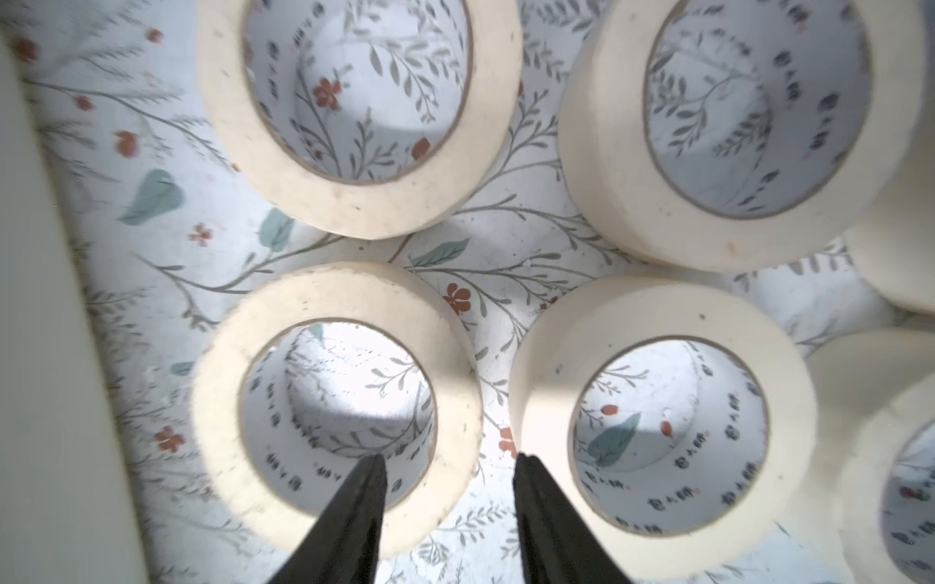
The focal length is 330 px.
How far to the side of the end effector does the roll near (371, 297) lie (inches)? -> 1.3in left, approximately.
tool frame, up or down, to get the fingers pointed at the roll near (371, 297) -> Move up.
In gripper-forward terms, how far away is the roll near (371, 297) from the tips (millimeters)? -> 47mm.
